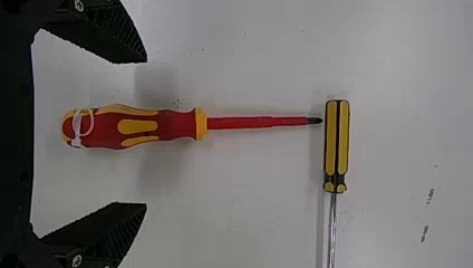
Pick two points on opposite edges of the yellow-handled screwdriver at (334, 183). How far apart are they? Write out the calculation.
Physical size ≈ 1.6 cm
Edges: (325, 183), (345, 184)
Size in pixels = sqrt((345 - 325)^2 + (184 - 183)^2) = 20 px
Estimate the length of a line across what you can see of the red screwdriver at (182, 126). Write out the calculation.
Physical size ≈ 15.2 cm
Edges: (61, 126), (272, 126)
Size in pixels = 272 - 61 = 211 px
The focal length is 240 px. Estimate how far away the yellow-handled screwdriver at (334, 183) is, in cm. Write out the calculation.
Depth = focal length * physical size / size in pixels = 240 * 1.6 / 20 = 19.2 cm
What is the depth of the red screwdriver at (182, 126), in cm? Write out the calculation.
Depth = focal length * physical size / size in pixels = 240 * 15.2 / 211 = 17.3 cm
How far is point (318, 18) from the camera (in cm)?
21.5
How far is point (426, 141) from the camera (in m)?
0.23
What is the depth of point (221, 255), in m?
0.20
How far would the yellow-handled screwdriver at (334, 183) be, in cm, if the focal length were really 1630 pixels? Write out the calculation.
Depth = focal length * physical size / size in pixels = 1630 * 1.6 / 20 = 130.4 cm
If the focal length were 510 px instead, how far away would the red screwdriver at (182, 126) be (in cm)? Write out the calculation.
Depth = focal length * physical size / size in pixels = 510 * 15.2 / 211 = 36.7 cm
